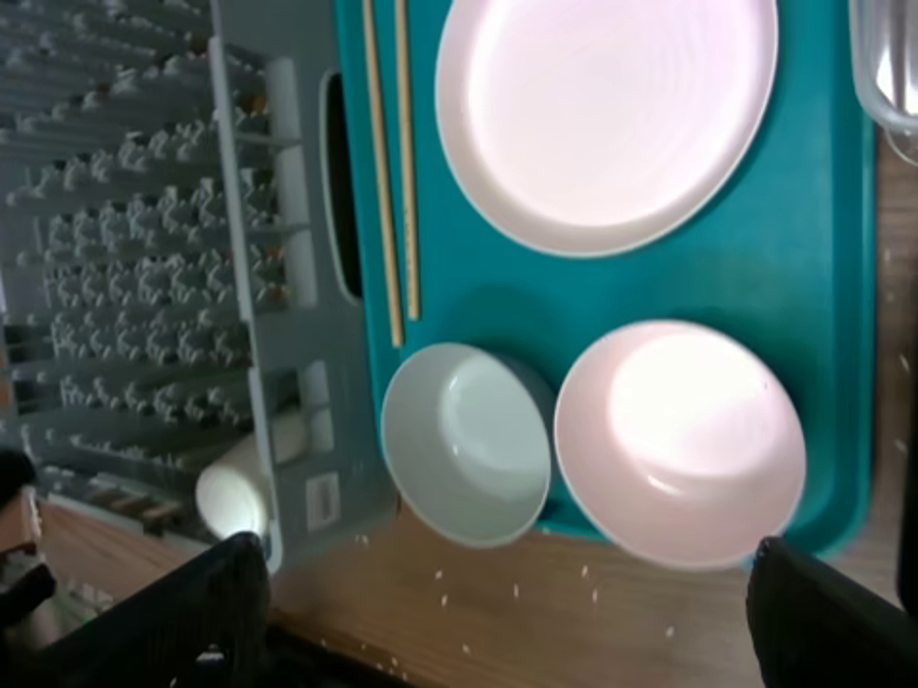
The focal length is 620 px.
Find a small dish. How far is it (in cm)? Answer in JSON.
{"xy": [601, 94], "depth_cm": 33.1}
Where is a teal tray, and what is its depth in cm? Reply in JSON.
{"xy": [764, 270], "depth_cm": 30.3}
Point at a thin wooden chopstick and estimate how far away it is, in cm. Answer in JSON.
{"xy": [393, 268], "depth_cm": 42.2}
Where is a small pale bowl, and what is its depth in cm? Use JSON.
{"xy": [677, 432], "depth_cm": 33.5}
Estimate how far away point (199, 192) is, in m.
0.509
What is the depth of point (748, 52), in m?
0.286
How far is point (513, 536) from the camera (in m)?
0.347
